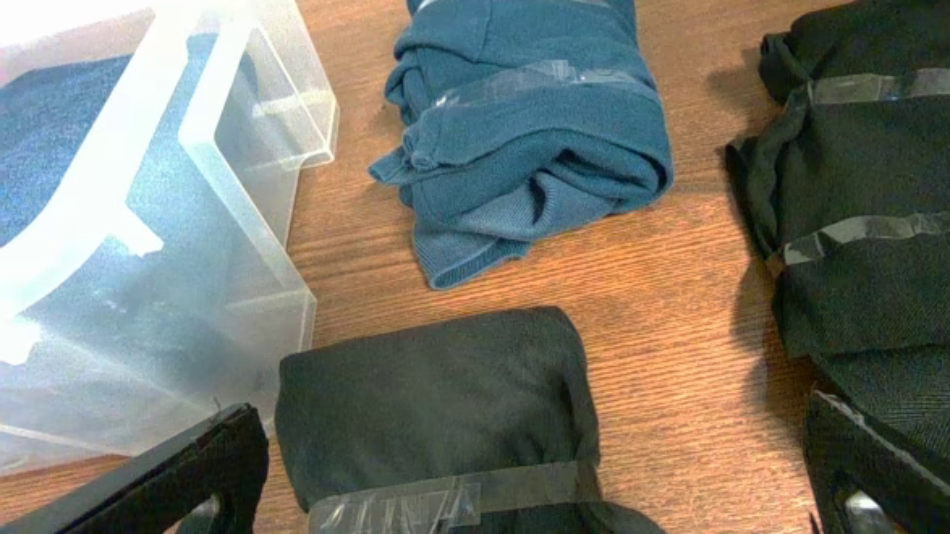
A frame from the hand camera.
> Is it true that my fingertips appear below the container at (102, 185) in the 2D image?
yes
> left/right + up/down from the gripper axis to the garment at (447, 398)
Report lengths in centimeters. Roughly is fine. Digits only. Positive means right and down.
(-2, 5)
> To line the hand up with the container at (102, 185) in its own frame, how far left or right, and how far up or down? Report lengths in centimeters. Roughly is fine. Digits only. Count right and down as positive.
(-10, -3)
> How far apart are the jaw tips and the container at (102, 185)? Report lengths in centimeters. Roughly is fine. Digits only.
12
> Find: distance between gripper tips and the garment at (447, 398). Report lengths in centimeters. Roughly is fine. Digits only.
9
